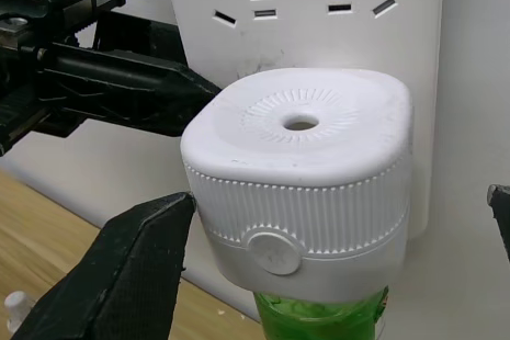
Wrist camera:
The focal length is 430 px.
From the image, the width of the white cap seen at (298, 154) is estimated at 5.1 cm.
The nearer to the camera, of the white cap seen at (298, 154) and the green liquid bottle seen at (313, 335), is the white cap.
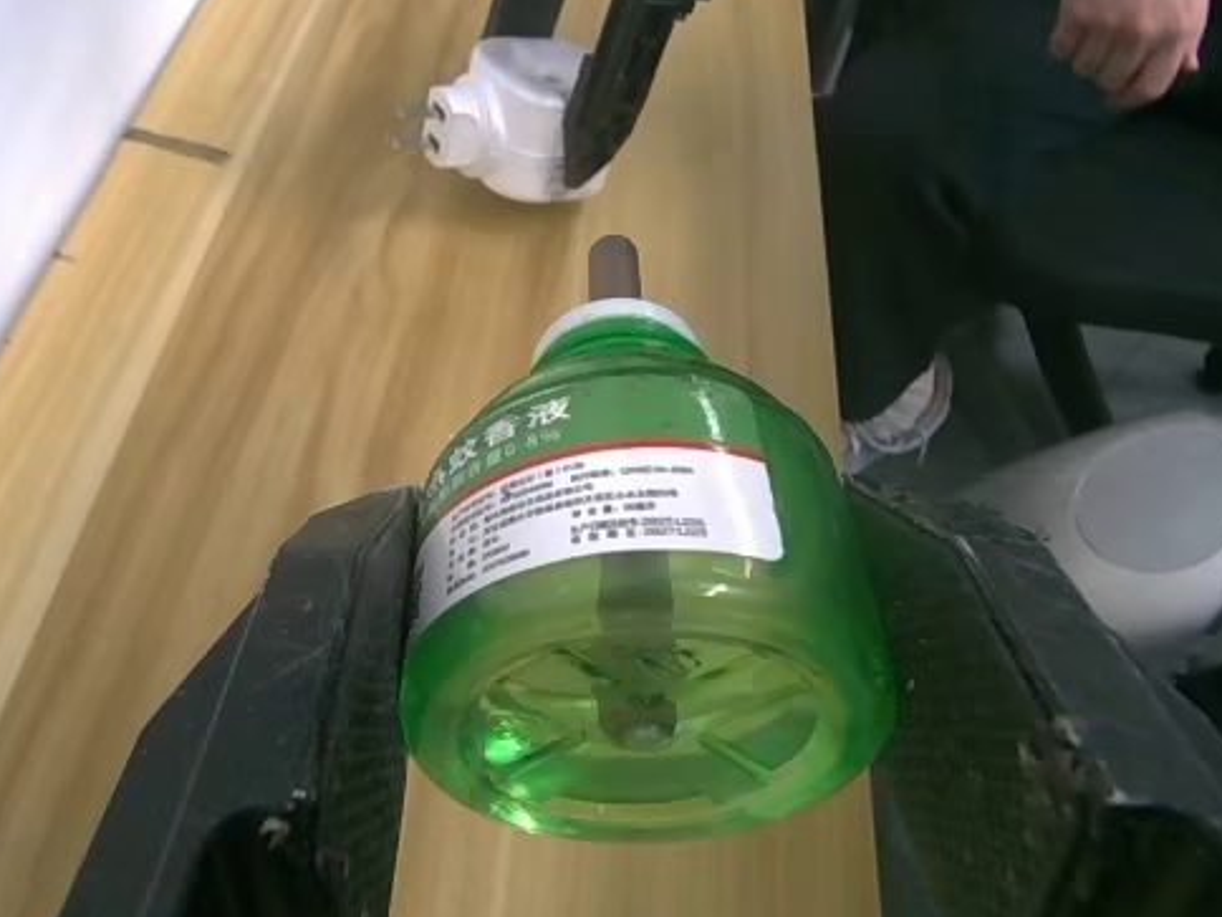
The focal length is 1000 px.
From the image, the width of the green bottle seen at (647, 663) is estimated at 4.5 cm.
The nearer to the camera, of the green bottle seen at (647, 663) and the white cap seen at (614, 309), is the green bottle.
